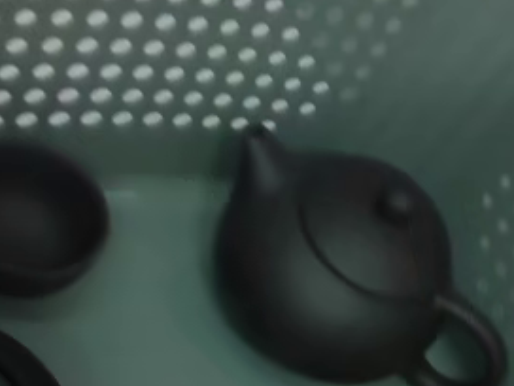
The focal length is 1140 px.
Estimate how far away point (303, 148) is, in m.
0.394
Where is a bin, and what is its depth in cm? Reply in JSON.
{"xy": [155, 10], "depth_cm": 32.0}
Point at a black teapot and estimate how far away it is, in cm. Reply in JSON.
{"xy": [342, 265], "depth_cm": 34.6}
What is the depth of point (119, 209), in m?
0.379
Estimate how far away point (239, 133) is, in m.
0.379
